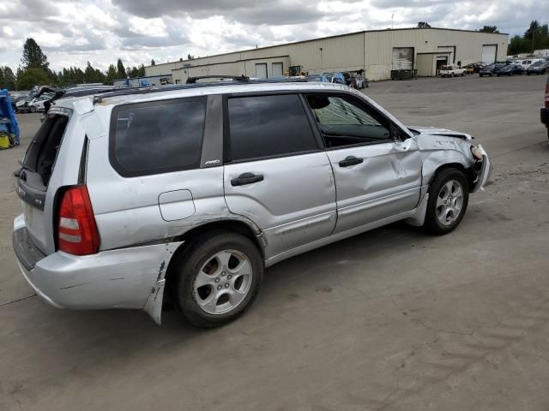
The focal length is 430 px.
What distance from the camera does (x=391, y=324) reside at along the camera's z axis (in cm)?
308

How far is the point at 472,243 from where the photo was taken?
4.38 meters

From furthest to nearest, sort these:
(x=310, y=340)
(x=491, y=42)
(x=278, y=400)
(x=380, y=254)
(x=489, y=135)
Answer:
(x=491, y=42), (x=489, y=135), (x=380, y=254), (x=310, y=340), (x=278, y=400)

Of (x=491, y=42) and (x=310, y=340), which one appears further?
(x=491, y=42)

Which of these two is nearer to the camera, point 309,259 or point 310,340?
point 310,340

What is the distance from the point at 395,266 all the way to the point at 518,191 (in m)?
3.21

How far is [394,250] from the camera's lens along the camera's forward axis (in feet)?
14.2

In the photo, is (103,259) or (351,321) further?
(351,321)

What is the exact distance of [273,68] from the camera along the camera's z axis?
71812mm

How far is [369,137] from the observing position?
407 cm

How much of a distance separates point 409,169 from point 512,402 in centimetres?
226

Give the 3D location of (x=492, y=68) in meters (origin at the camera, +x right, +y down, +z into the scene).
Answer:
(24.99, -15.76, 49.38)

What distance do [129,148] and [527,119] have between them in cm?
1371

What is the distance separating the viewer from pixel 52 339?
3188mm

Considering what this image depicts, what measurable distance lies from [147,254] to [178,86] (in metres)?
1.28

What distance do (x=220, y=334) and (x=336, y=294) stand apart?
1.02 m

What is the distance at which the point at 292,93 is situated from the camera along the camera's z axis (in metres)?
3.49

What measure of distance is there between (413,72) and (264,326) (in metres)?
62.6

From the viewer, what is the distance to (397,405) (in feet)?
7.68

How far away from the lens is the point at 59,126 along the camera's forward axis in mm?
2967

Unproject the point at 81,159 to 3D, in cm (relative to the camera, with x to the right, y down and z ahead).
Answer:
(-116, -28, 259)

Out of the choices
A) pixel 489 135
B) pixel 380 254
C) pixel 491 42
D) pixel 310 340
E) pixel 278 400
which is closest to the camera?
pixel 278 400

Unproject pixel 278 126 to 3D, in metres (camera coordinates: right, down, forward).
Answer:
(0.03, -0.62, 3.35)
